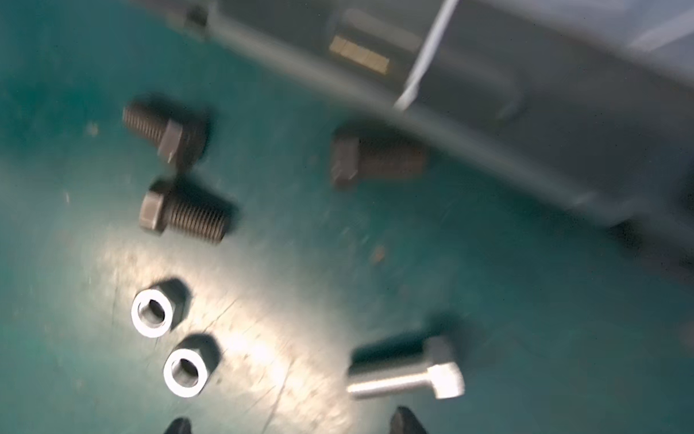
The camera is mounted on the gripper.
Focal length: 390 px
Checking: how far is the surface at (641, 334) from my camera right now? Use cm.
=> Approximately 19.4 centimetres.
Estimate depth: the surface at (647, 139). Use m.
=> Approximately 0.189 metres.
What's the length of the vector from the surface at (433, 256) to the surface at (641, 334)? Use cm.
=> Approximately 9.1 centimetres.
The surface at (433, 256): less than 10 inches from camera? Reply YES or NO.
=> YES.
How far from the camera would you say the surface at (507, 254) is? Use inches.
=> Approximately 7.6 inches.
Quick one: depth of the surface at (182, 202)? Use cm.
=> Approximately 18.2 centimetres.
